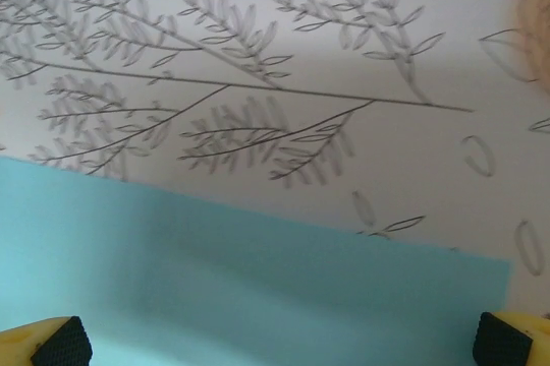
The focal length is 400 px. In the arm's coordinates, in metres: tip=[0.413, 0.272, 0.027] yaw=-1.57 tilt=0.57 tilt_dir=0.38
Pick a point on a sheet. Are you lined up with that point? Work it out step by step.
Sheet: pixel (255, 284)
Where the gripper would land: (293, 319)
Offset right in the picture ≈ -0.010 m
Offset up in the picture ≈ 0.009 m
Picture right, in the arm's axes = (cos(yaw), sin(yaw)) = (cos(-1.57), sin(-1.57)) = (0.001, -1.000)
Picture up, in the arm's axes = (-sin(yaw), cos(yaw)) = (1.000, 0.001)
Move = offset right × picture right + offset up × picture up = -0.010 × (0.001, -1.000) + 0.009 × (1.000, 0.001) = (0.009, 0.010) m
Target = tip + move = (0.413, 0.272) + (0.009, 0.010) = (0.422, 0.282) m
Length of the move = √(0.009² + 0.010²) = 0.013 m
Lined up (within 0.02 m)? 0.013 < 0.02, so yes
